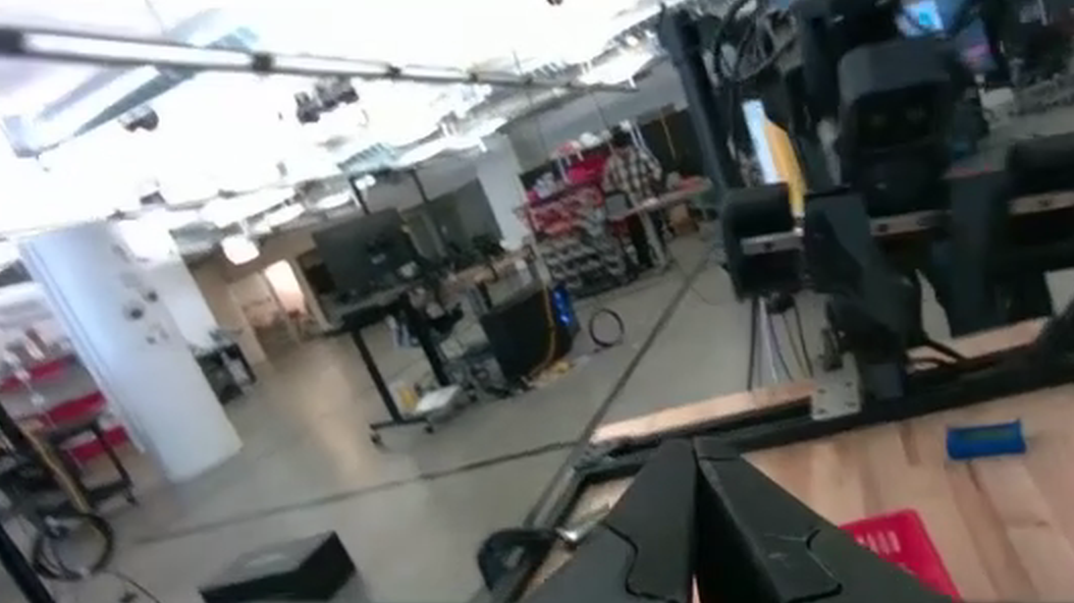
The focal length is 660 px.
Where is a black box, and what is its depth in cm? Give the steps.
Position in the image: (296, 569)
Edge pixels: (203, 594), (352, 560)
Apparent size = √((352 − 203)² + (594 − 560)²) = 153 px
True size ≈ 61.1 cm
Depth = focal length × true size / apparent size = 660 × 61.1 / 153 = 263.6 cm
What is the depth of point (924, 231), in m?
0.347
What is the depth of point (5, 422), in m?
2.583
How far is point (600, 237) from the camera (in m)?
5.428
